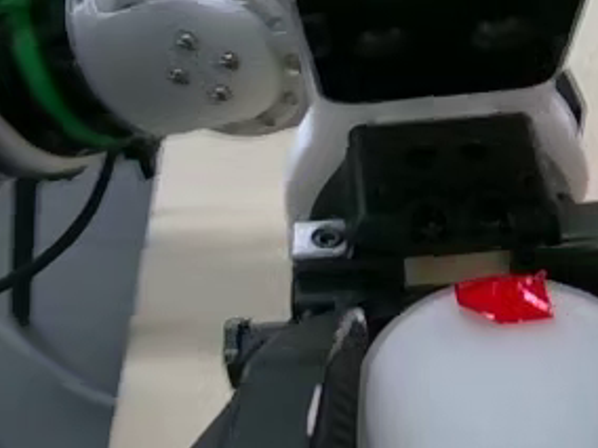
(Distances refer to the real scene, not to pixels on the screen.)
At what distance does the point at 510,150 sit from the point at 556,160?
0.051 ft

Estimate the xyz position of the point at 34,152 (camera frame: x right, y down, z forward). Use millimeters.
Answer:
(-82, -22, 276)

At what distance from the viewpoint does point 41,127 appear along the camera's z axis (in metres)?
0.265

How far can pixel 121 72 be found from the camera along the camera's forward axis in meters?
0.237

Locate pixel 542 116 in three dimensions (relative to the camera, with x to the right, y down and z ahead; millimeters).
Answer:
(44, -20, 148)

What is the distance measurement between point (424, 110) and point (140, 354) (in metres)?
0.232

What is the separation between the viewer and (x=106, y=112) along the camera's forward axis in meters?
0.254

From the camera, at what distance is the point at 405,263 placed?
13.6 cm

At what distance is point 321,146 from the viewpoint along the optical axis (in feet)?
0.505

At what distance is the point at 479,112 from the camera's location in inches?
5.76

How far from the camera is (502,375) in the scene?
0.293 feet

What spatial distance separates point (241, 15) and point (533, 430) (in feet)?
0.518

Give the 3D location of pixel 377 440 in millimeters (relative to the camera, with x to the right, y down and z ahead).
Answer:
(8, 23, 87)

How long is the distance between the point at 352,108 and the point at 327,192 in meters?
0.020

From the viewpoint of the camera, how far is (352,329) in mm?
95

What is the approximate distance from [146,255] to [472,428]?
0.316m

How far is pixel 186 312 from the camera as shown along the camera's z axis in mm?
363

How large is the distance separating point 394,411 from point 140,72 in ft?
0.549
